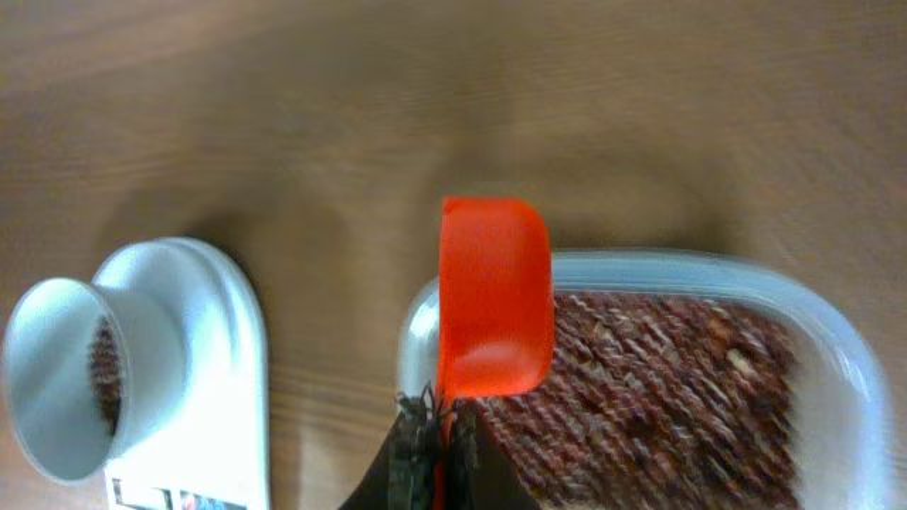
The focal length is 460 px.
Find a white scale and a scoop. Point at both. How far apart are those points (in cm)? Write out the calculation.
White scale: at (196, 468), depth ~ 31.3 cm
Scoop: at (496, 248), depth ~ 10.8 cm
Difference across the image ~ 23.7 cm
Depth difference = 31.3 - 10.8 = 20.5 cm
Total distance = sqrt(difference across the image**2 + depth difference**2) = sqrt(23.7**2 + 20.5**2) = 31.3 cm
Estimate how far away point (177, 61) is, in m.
0.362
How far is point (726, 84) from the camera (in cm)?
21.7
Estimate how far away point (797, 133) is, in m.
0.205
